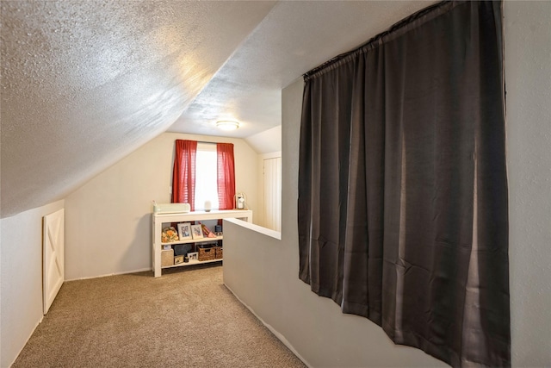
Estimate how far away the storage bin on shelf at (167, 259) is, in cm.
365.0
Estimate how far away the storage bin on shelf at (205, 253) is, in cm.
398.0
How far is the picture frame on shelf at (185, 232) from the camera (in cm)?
392.0
